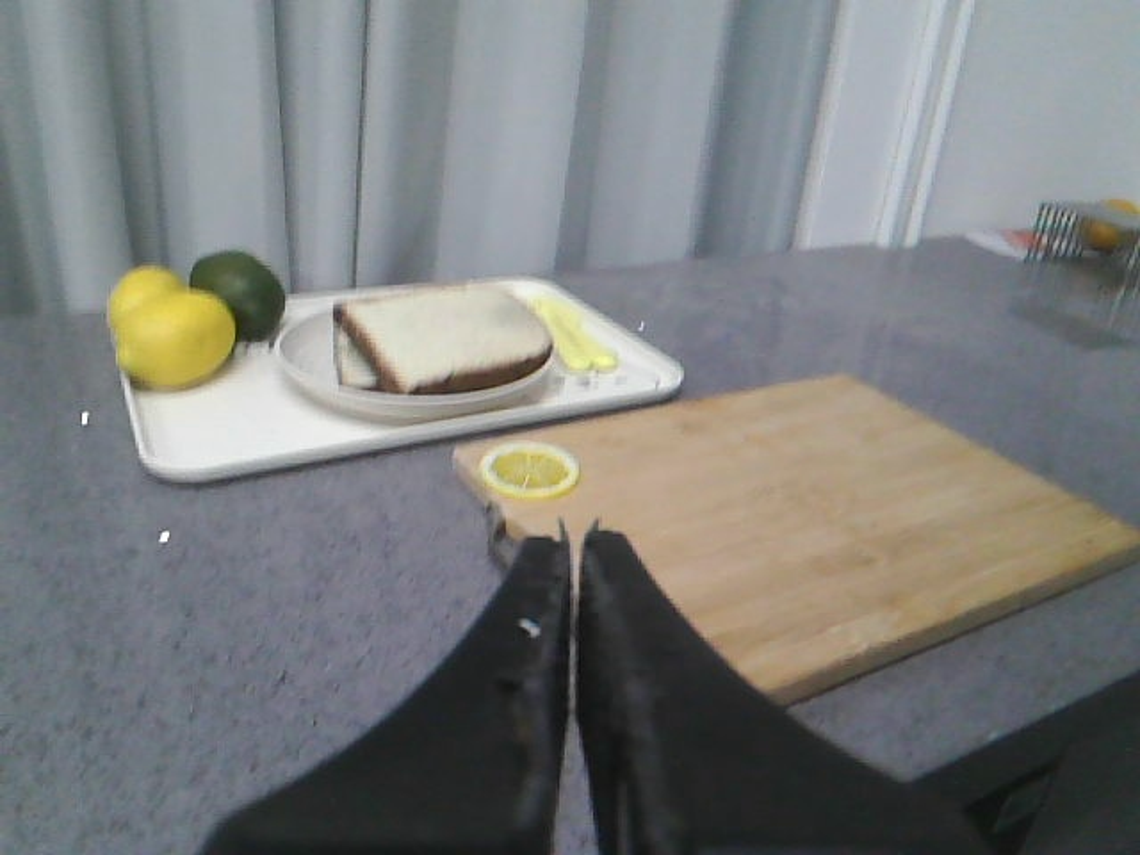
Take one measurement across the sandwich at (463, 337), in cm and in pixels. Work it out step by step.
Actual size ~ 14.9 cm
Endpoints: (336, 345), (548, 333)
Apparent size = sqrt((548 - 336)**2 + (345 - 333)**2) = 212 px
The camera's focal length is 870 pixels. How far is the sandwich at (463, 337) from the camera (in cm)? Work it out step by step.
Distance from the camera = focal length * actual size / apparent size = 870 * 14.9 / 212 = 61.1 cm
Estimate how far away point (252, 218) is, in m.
0.754
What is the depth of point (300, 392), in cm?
60.7
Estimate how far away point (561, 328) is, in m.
0.745
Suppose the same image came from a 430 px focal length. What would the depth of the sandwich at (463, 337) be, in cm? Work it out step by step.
Distance from the camera = focal length * actual size / apparent size = 430 * 14.9 / 212 = 30.2 cm
